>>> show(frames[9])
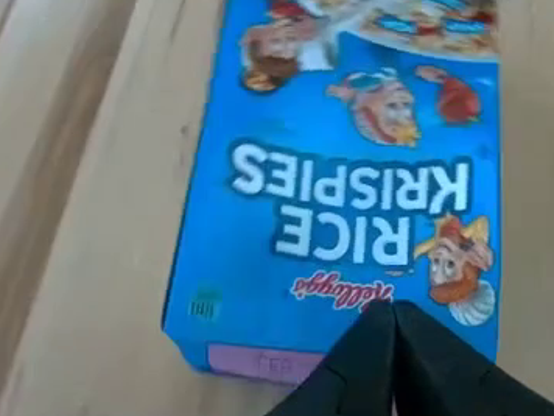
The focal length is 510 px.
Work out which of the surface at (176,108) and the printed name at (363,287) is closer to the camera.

the printed name at (363,287)

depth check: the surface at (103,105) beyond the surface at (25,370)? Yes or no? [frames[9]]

yes

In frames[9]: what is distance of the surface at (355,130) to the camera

about 4.8 inches

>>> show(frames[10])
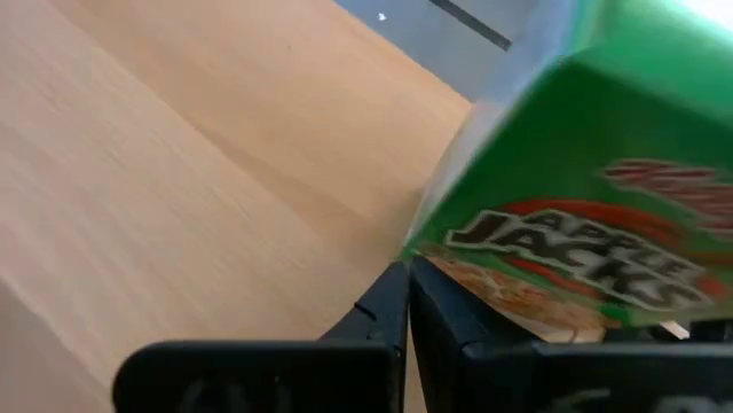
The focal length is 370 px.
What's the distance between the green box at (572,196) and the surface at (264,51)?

about 6.5 inches

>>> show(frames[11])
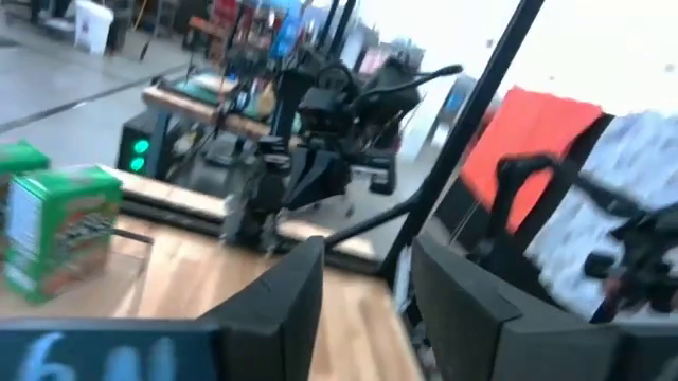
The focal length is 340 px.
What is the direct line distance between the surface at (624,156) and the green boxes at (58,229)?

about 118.4 inches

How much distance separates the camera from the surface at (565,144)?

about 109.4 inches

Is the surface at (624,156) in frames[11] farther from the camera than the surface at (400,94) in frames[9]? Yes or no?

yes

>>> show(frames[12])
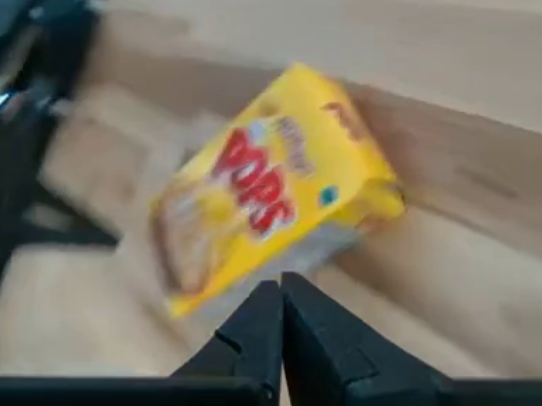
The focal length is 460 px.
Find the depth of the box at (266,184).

about 8.0 inches

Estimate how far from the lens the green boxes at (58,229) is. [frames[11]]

about 11.8 inches

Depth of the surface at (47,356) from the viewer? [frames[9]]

about 6.0 inches

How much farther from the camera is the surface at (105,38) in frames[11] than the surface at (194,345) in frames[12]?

158.7 inches

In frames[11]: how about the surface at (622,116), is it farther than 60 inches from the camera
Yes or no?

yes

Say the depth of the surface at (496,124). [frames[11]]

about 145.6 inches

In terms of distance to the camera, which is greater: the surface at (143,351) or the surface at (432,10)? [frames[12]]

the surface at (143,351)

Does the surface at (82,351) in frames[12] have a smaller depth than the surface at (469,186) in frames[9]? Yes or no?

no

